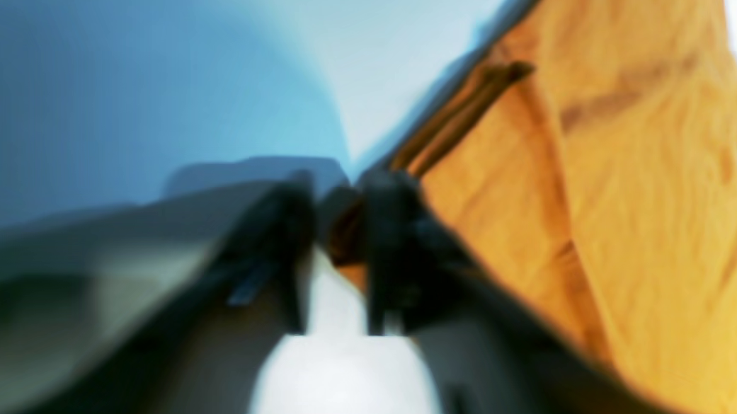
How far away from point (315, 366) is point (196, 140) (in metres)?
0.080

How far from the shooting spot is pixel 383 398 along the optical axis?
140 millimetres

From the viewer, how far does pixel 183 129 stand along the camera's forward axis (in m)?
0.097

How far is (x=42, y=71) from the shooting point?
0.080 metres

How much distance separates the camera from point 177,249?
96 mm

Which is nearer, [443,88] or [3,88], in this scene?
[3,88]

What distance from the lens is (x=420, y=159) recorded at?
0.132 metres

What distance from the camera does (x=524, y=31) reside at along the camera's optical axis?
14.7 cm

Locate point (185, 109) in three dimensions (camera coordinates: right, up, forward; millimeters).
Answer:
(-47, 25, 96)

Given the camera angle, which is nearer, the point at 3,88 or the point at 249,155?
the point at 3,88

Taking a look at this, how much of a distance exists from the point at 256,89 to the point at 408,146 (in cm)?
5.3

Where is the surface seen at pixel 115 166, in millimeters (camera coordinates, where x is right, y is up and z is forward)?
(-62, 10, 90)

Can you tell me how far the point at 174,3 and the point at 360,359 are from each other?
119 millimetres

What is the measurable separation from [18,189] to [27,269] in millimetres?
19

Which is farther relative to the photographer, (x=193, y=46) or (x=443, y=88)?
(x=443, y=88)

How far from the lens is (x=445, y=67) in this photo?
0.441 ft

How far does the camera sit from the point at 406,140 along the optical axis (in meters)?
0.130

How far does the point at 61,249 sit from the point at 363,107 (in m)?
0.089

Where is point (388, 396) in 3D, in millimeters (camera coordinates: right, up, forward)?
(7, -71, 141)

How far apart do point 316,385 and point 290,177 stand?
0.070 meters

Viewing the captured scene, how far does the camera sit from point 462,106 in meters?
0.138
